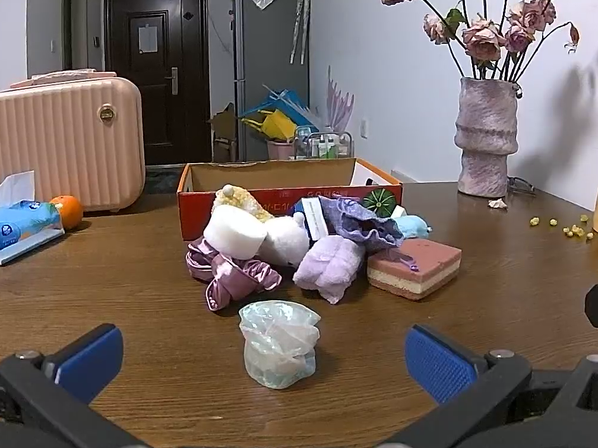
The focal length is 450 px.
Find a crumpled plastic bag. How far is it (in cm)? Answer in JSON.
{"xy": [280, 342], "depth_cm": 31.1}
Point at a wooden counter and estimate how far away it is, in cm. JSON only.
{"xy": [90, 286], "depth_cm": 48.9}
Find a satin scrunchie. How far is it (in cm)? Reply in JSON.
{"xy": [230, 277], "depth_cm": 41.8}
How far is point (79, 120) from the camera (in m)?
0.693
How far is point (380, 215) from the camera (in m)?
0.646
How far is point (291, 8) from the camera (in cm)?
308.5
